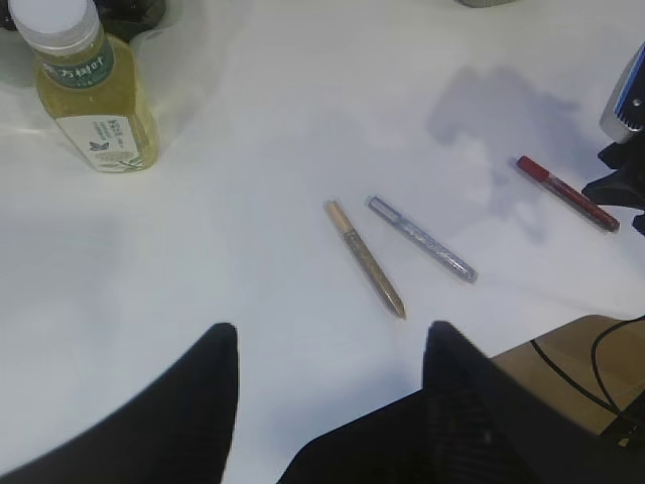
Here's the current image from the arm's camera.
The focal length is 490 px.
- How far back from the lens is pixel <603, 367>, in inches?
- 20.5 inches
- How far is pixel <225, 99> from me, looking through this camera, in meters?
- 0.477 meters
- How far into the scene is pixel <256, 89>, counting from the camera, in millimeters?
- 485 millimeters
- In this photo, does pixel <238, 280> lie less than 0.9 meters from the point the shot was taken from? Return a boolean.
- true
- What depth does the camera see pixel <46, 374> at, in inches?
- 15.7 inches
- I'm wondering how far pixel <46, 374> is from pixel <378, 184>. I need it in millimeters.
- 332 millimeters
